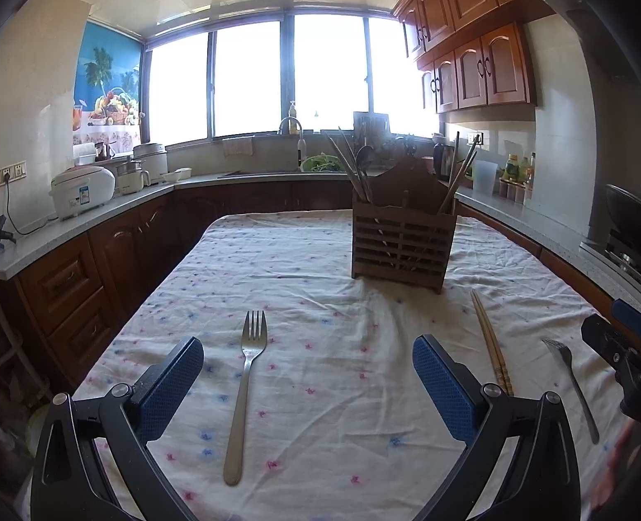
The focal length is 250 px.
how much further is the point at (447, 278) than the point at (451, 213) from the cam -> around 2.6 in
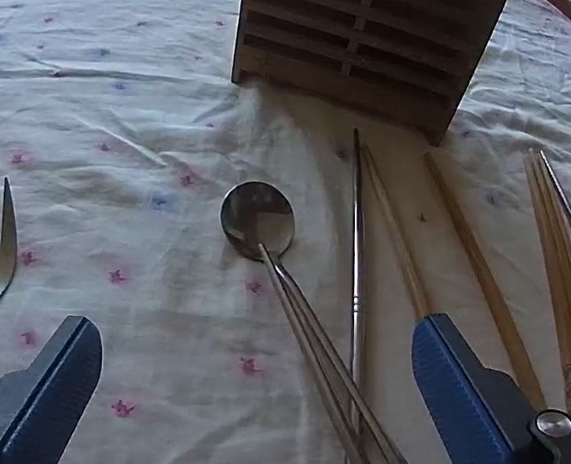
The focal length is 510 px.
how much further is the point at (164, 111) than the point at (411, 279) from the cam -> around 1.8 in
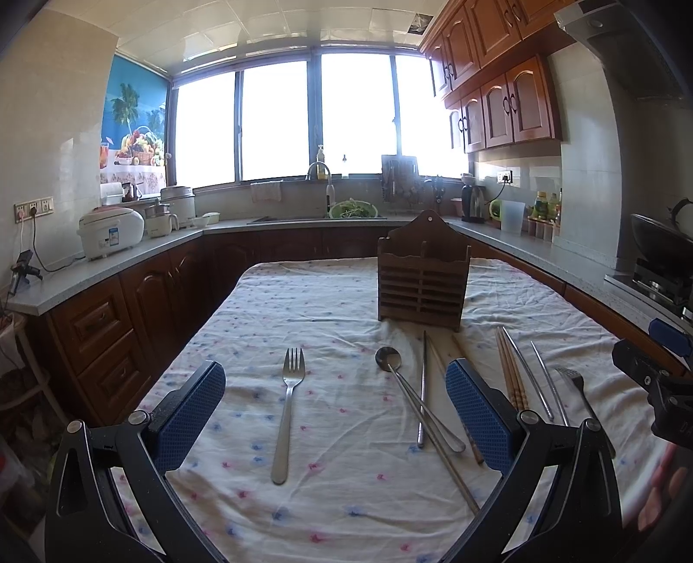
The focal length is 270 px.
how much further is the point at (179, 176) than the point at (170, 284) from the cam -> around 34.9 in
